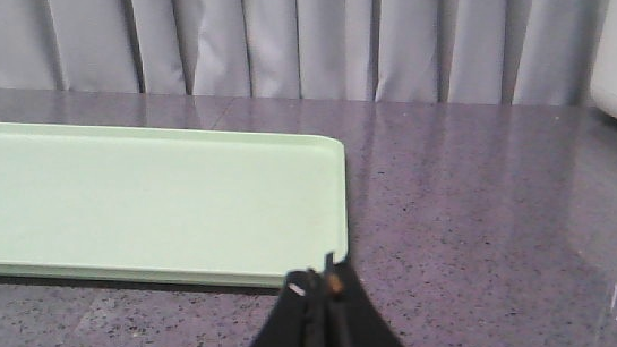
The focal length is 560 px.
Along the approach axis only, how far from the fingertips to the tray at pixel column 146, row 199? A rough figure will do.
28 cm
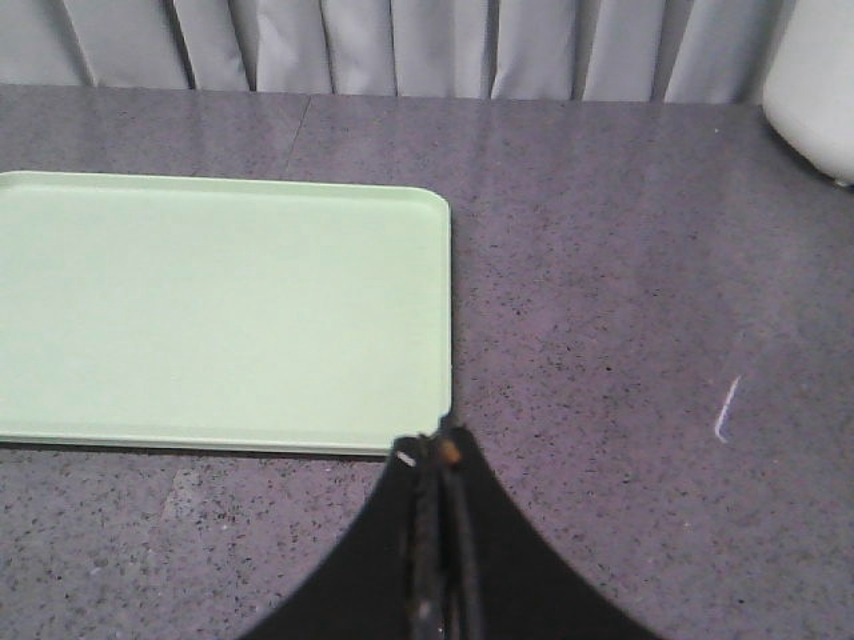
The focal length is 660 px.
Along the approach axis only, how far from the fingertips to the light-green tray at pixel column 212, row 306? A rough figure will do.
29 cm
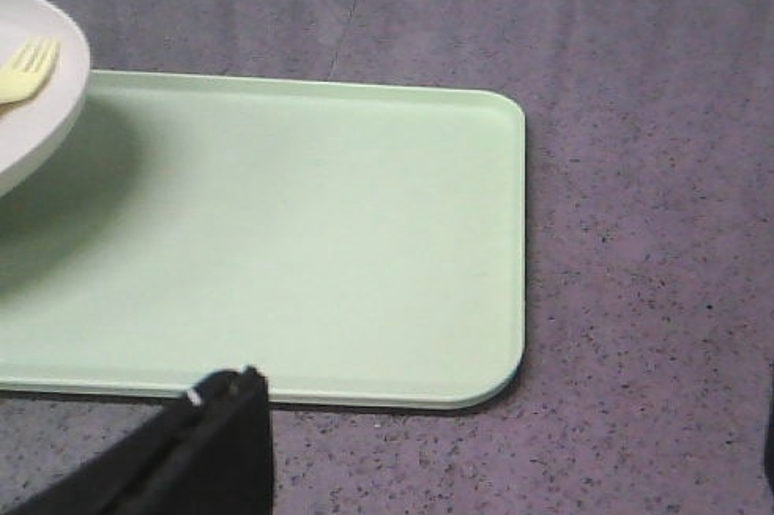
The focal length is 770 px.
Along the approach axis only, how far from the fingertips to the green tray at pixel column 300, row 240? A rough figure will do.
29 cm
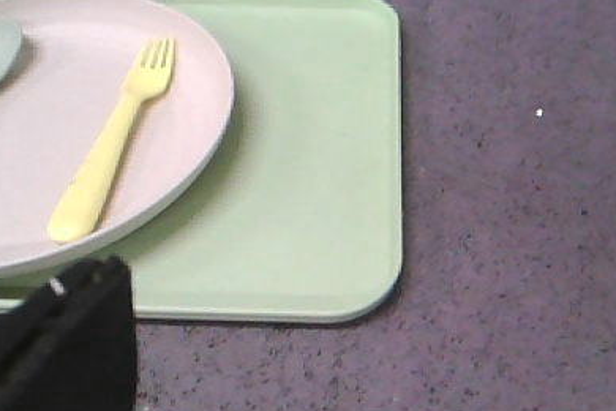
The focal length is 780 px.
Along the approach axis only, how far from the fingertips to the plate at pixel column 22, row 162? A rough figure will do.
28 cm
